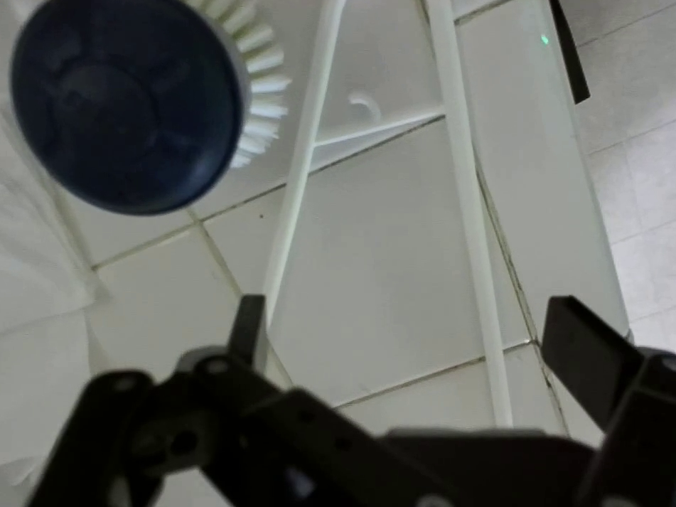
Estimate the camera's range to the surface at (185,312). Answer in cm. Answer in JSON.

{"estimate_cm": 23.0}

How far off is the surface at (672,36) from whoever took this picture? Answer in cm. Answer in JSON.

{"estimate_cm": 103.2}

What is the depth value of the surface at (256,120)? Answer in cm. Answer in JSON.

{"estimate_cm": 19.7}

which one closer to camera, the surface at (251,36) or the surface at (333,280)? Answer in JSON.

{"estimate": "surface at (251,36)"}

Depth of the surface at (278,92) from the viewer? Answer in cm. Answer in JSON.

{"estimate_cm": 19.4}

